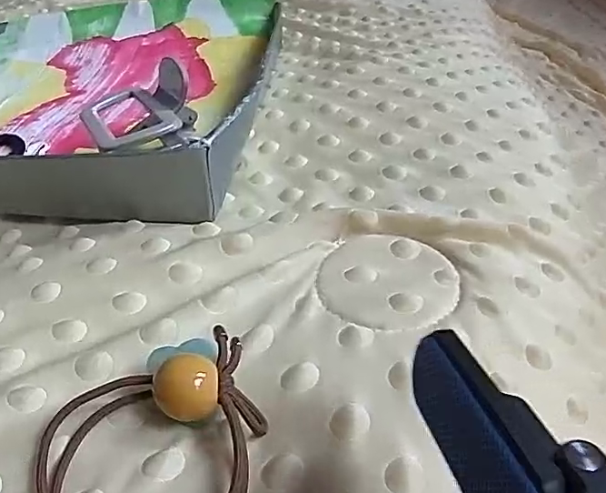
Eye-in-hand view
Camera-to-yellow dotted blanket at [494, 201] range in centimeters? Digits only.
22.7
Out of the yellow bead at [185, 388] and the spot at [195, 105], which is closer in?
yellow bead at [185, 388]
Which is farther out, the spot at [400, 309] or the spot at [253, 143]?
spot at [253, 143]
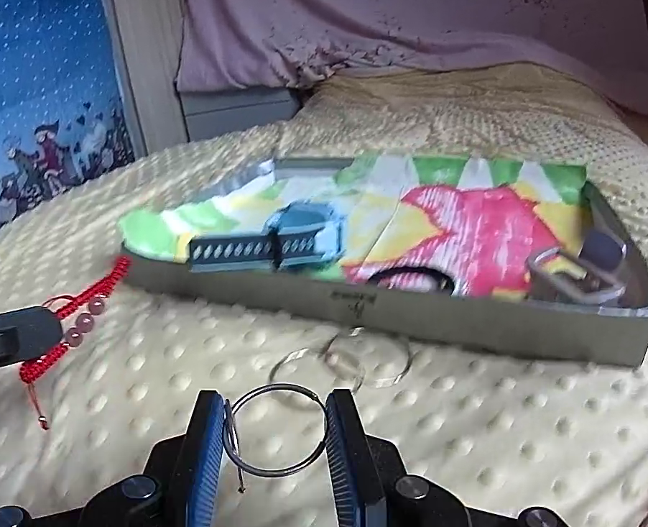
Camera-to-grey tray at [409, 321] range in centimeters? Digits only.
22.4
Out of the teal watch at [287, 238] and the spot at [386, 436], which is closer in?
spot at [386, 436]
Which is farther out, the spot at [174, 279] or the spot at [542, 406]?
spot at [174, 279]
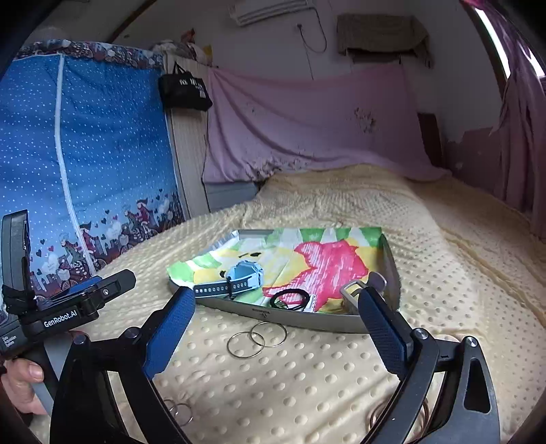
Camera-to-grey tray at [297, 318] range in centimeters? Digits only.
22.9
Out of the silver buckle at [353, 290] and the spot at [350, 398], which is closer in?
spot at [350, 398]
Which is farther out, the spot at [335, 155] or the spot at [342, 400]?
spot at [335, 155]
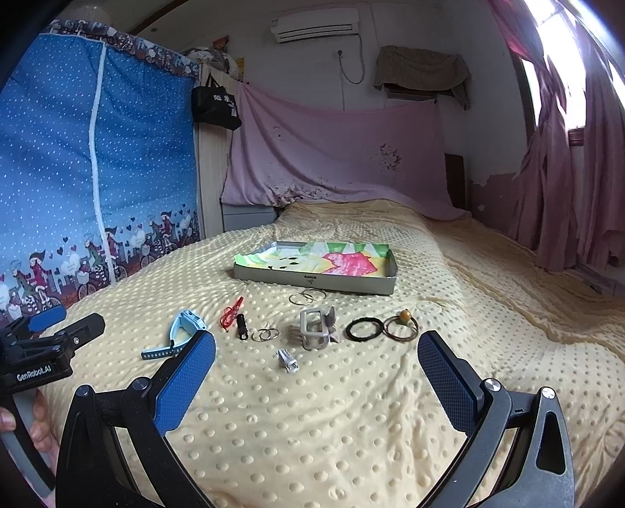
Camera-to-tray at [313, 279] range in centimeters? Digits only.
46.6
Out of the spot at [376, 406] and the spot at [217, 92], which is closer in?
spot at [376, 406]
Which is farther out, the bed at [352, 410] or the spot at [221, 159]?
spot at [221, 159]
